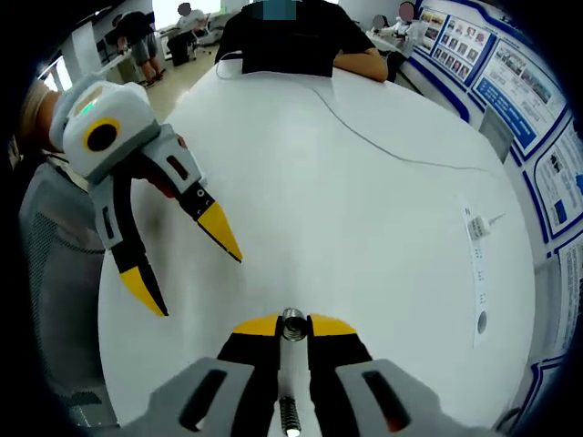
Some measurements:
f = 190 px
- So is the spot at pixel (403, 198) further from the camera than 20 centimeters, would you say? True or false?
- True.
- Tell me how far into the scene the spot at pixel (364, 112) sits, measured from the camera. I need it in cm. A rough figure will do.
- 32 centimeters.
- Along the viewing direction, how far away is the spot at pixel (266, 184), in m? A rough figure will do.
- 0.23 meters.
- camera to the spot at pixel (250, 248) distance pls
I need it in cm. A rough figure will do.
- 19 centimeters.
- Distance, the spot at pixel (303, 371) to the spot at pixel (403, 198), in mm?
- 253 millimeters.
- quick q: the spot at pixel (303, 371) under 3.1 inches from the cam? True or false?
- False.
